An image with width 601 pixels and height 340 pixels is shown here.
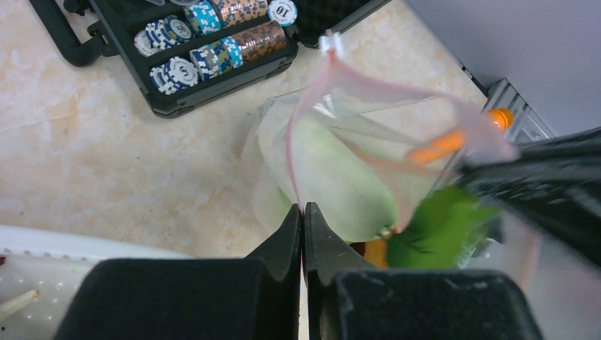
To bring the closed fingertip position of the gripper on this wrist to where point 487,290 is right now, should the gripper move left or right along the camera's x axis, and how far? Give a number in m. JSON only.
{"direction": "right", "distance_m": 0.020}

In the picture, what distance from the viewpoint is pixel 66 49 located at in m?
0.36

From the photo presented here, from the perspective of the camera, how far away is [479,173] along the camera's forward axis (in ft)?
0.40

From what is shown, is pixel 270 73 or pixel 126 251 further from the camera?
pixel 270 73

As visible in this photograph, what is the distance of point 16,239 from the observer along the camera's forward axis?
21.6cm

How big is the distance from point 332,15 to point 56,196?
1.362 feet

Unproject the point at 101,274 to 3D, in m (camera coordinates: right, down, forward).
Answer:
(-0.023, 0.012, 0.034)

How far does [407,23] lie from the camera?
0.57 m

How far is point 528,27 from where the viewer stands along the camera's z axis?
532 mm

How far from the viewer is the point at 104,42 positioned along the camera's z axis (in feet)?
1.15

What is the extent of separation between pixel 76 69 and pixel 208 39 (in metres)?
0.17

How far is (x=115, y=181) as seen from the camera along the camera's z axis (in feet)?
1.22

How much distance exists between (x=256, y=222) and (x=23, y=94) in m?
0.32

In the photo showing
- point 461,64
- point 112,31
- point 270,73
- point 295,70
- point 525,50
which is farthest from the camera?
point 461,64

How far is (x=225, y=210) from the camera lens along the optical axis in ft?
1.35

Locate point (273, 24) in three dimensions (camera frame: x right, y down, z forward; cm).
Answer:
(-4.3, -19.2, 40.1)

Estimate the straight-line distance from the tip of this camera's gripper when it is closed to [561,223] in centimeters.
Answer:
11.0

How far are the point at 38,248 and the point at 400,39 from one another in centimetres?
58.0

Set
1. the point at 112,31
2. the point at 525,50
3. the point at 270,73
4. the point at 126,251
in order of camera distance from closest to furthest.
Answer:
1. the point at 126,251
2. the point at 112,31
3. the point at 270,73
4. the point at 525,50

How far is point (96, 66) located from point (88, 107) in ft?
0.18

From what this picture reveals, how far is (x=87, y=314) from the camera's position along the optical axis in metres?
0.03

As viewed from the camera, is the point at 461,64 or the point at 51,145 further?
the point at 461,64

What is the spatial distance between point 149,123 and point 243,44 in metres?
0.16

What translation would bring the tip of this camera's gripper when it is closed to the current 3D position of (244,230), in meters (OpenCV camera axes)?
(-0.083, 0.063, 0.265)

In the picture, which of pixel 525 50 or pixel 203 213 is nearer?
pixel 203 213

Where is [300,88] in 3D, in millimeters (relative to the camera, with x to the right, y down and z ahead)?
(-7, -127, 476)

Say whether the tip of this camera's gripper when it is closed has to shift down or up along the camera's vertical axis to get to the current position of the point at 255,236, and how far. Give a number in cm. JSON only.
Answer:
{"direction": "down", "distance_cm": 7.1}
